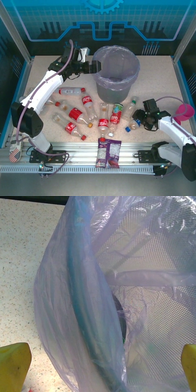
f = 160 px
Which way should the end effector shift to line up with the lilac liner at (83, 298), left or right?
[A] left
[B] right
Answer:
A
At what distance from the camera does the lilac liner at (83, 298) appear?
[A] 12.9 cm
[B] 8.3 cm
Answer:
B
